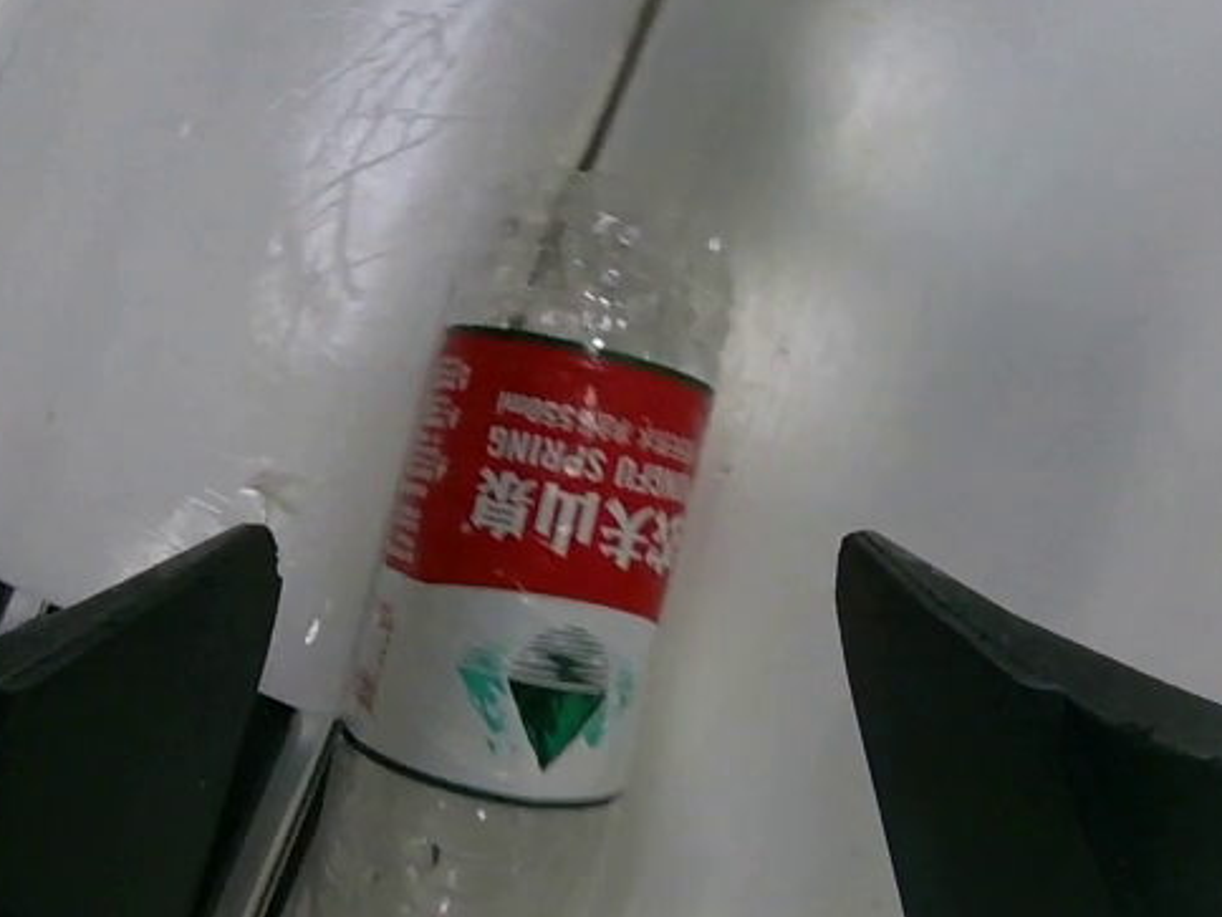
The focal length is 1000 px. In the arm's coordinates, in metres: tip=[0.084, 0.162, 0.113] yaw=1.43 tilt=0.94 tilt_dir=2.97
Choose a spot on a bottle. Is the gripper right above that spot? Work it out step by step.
Bottle: at (549, 496)
Spot straight below the gripper: (551, 538)
Error right in the picture: about -0.001 m
Error up in the picture: about 0.009 m
Picture right, in the arm's axes = (cos(yaw), sin(yaw)) = (cos(1.43), sin(1.43)) = (0.140, 0.990)
Picture up, in the arm's axes = (-sin(yaw), cos(yaw)) = (-0.990, 0.140)
Move = error right * picture right + error up * picture up = -0.001 * (0.140, 0.990) + 0.009 * (-0.990, 0.140) = (-0.009, 0.000) m
Goal = tip + move = (0.084, 0.162) + (-0.009, 0.000) = (0.075, 0.162) m
Distance to move = sqrt((-0.009)^2 + 0.000^2) = 0.009 m
Lined up (within 0.02 m)? 0.009 < 0.02, so yes
